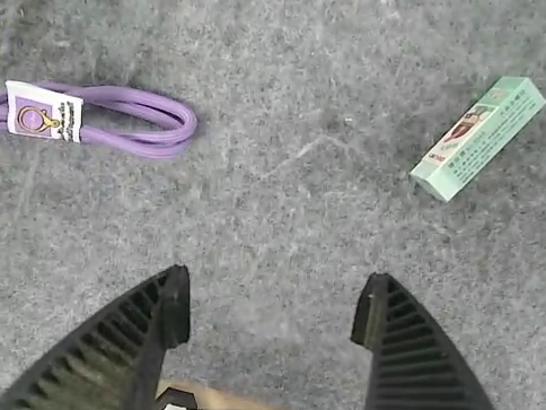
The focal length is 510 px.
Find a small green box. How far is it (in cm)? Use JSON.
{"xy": [480, 137], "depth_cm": 21.7}
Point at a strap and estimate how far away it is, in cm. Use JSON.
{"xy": [114, 115], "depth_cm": 23.4}
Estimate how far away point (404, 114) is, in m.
0.232
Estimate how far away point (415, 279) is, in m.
0.243
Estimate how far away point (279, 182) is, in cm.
23.7
